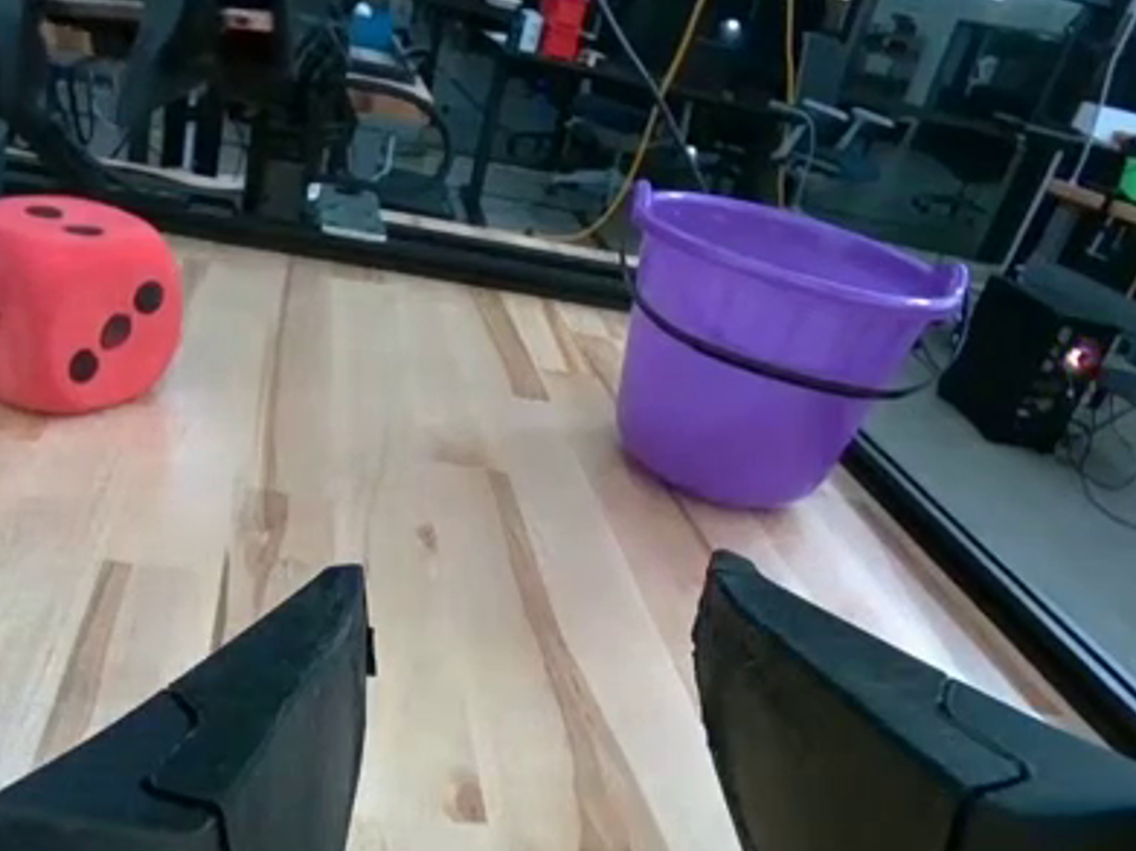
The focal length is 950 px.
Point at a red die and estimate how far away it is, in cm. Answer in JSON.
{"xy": [59, 271], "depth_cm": 40.1}
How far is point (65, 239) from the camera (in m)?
0.409
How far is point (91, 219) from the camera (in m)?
0.439
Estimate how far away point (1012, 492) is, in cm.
285.5
